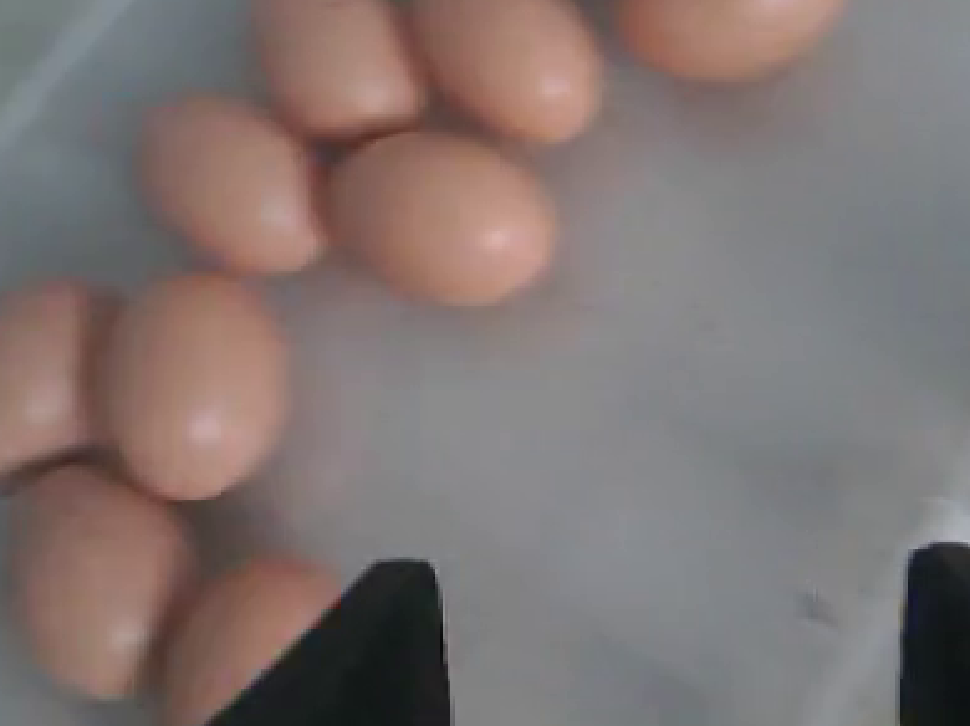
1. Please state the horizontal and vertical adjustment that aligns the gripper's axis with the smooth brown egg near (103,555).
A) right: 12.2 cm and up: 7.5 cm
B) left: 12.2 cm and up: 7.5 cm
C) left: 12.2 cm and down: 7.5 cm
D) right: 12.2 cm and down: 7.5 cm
C
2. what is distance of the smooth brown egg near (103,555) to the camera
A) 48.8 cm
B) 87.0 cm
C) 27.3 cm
C
